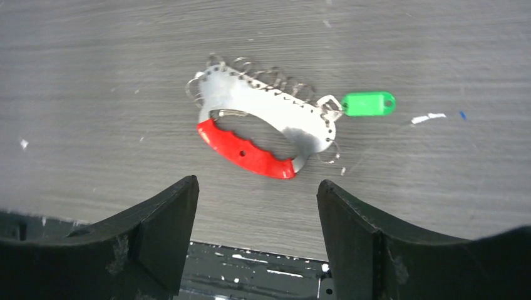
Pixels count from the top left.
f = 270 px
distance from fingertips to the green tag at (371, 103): 16.1 centimeters
